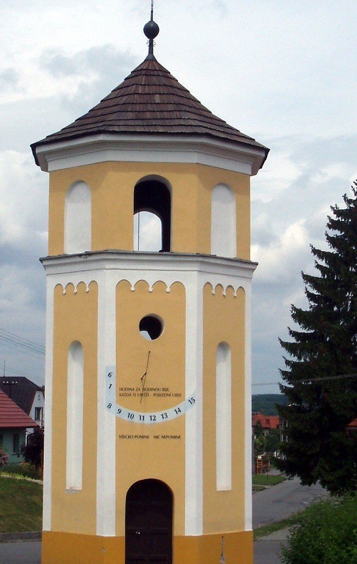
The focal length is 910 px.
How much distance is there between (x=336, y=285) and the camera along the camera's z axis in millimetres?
36025

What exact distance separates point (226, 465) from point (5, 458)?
77.8ft

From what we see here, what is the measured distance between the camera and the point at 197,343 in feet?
56.2

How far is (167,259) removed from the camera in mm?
17232

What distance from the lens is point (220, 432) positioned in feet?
58.0

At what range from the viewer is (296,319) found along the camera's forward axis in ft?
117

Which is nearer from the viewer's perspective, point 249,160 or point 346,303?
point 249,160

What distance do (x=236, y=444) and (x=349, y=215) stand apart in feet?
67.8

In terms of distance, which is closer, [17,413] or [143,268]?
[143,268]

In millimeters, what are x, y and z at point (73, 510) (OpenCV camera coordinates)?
(-1991, 4330, 17220)

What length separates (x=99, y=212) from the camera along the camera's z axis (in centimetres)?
1759

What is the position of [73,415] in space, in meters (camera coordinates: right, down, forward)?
(-2.06, 2.60, 17.73)

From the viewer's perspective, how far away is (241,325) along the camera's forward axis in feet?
59.5

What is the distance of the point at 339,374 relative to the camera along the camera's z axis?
34.5 m

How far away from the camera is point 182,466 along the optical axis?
16.8 meters

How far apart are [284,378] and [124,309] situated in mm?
19489

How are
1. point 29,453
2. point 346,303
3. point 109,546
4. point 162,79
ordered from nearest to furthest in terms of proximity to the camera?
point 109,546
point 162,79
point 346,303
point 29,453

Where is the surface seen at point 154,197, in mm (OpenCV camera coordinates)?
(-556, -1919, 20809)

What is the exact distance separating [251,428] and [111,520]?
339 cm

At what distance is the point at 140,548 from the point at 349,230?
22.4 metres

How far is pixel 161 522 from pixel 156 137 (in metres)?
7.27

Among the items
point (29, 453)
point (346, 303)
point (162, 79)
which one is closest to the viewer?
point (162, 79)

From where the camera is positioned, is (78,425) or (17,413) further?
(17,413)
